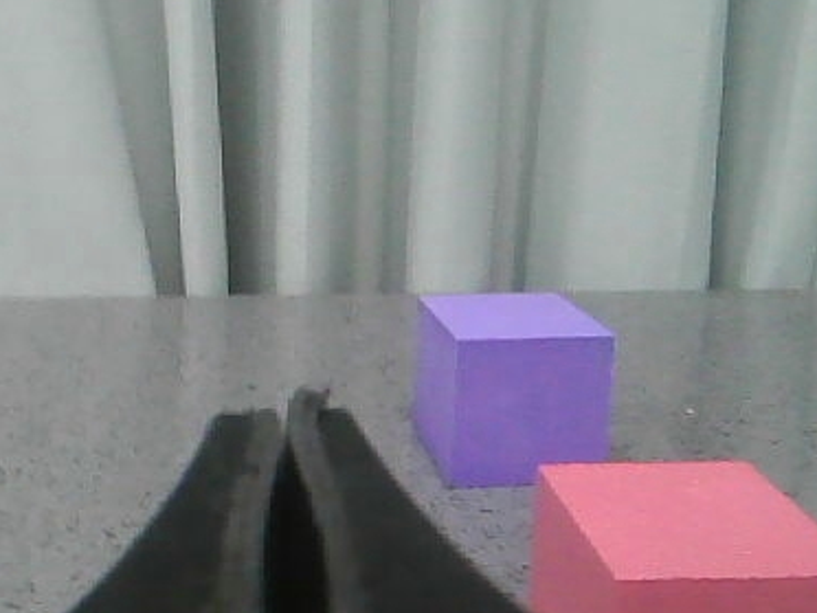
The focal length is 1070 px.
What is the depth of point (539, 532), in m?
0.292
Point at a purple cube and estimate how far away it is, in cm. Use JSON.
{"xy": [512, 383], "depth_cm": 40.2}
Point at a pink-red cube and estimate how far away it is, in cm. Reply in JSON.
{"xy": [699, 607], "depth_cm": 24.1}
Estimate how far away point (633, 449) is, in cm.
44.6
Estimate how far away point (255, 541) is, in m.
0.090
